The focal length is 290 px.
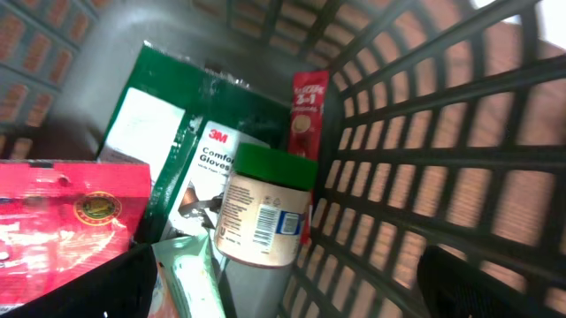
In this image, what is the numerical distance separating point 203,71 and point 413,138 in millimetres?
182

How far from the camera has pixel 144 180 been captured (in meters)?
0.23

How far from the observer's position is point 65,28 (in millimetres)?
205

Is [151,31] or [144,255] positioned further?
[151,31]

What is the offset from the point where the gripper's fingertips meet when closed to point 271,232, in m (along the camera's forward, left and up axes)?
(0.105, 0.008, -0.017)

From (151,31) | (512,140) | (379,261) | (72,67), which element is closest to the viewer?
(512,140)

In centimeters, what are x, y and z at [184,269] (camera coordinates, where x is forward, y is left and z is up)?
(22.0, 7.8, -8.5)

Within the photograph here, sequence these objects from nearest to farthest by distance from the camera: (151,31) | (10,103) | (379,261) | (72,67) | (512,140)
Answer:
(512,140), (379,261), (10,103), (72,67), (151,31)

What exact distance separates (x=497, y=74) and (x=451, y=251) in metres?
0.08

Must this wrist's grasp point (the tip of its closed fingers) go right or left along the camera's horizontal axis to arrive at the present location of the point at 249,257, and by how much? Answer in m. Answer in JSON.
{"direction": "left", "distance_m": 0.024}

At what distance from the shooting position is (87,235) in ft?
0.65

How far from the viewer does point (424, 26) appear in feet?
0.54

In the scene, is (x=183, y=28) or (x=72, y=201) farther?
(x=183, y=28)

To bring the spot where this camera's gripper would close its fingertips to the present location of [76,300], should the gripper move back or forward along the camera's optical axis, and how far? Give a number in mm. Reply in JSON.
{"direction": "back", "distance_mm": 34}

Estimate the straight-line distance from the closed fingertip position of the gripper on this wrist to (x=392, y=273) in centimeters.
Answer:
8.4

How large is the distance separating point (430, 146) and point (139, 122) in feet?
0.71

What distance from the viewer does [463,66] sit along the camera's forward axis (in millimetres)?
148

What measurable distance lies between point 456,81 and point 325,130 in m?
0.13

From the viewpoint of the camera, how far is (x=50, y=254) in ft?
0.63

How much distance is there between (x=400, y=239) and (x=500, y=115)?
0.08 meters

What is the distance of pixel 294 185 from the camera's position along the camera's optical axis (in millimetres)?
207

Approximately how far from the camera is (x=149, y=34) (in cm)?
24.7

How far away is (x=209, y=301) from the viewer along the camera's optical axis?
0.23m

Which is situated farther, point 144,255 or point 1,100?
point 1,100

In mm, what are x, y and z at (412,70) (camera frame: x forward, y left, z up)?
(184, -82, 58)

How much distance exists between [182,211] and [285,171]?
0.323 feet

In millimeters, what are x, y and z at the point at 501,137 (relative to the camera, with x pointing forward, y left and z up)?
(119, -91, 9)
